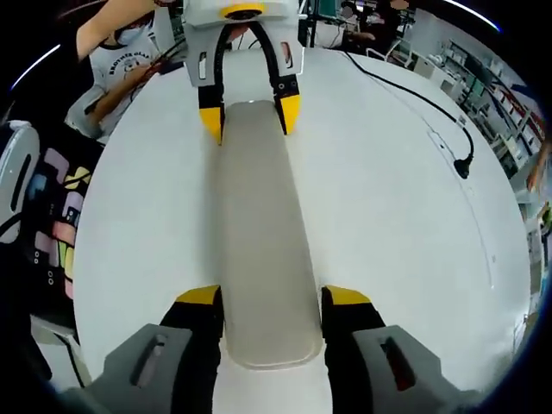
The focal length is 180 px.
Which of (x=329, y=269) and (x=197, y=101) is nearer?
(x=329, y=269)

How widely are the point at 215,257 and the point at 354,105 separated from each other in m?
0.278

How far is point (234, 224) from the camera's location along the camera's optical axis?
10.7 centimetres

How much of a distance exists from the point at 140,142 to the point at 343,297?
293 millimetres

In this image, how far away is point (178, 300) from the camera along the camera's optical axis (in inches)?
3.06

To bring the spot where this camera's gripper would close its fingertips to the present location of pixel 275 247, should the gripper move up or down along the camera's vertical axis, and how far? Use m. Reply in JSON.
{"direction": "up", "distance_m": 0.032}

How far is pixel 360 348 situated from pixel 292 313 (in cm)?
4.6

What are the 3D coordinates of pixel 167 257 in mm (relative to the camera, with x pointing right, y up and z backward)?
(-90, -43, -130)

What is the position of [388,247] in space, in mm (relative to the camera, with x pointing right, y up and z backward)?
(101, -36, -135)

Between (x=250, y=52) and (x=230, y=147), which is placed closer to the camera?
(x=230, y=147)

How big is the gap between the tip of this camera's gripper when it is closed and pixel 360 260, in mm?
59

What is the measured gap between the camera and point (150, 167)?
0.571 feet

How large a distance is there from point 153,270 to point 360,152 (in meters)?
0.241

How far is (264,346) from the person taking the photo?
3.01 inches

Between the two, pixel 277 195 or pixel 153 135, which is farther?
pixel 153 135

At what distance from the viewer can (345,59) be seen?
14.22 inches

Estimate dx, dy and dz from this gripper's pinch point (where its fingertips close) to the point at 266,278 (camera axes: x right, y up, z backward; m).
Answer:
(-0.016, 0.016, 0.034)

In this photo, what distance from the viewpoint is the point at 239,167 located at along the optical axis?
0.125m

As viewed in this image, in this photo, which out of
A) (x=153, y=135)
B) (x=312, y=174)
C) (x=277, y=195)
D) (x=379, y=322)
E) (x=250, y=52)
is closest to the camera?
(x=379, y=322)

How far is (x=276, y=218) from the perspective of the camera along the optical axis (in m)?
0.108

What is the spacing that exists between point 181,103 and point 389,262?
353mm

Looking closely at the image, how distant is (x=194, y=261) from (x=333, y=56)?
1.898 feet

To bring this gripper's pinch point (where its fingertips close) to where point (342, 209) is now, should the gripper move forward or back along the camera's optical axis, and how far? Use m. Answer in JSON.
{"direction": "forward", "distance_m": 0.024}

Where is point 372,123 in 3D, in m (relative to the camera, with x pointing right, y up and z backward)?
(0.138, 0.118, -0.212)

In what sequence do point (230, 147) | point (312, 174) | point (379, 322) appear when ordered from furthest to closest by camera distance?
point (312, 174) > point (230, 147) > point (379, 322)

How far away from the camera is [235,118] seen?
15.8cm

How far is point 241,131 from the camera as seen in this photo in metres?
0.144
